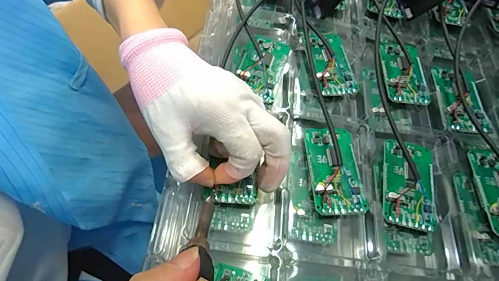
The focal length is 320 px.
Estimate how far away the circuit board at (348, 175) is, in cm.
25.5
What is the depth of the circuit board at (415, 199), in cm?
25.7
